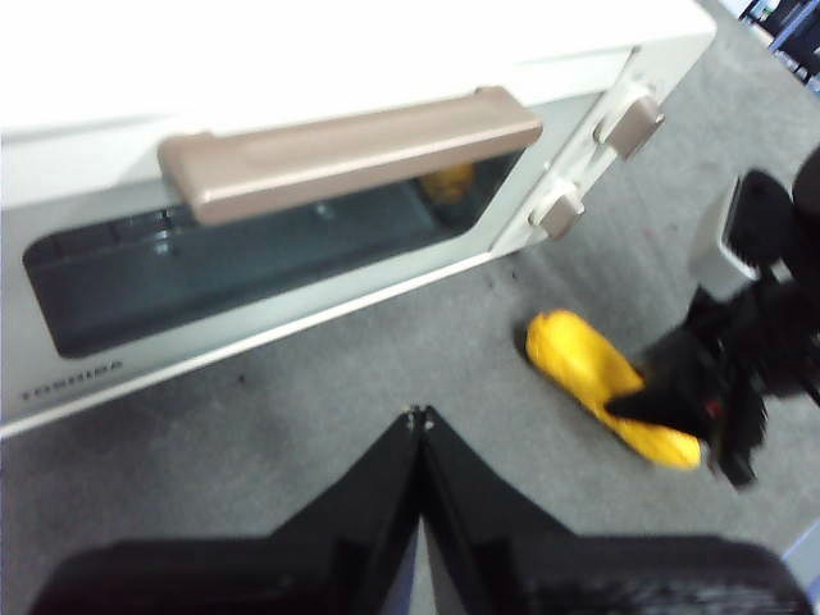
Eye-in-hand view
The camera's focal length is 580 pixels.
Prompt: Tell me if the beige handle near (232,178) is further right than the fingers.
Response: No

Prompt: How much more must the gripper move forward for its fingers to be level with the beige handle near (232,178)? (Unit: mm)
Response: Approximately 61 mm

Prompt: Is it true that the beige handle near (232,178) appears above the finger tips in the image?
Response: Yes

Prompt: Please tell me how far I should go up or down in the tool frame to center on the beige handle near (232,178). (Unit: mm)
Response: 48 mm up

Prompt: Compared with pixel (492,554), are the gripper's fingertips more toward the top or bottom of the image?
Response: Top

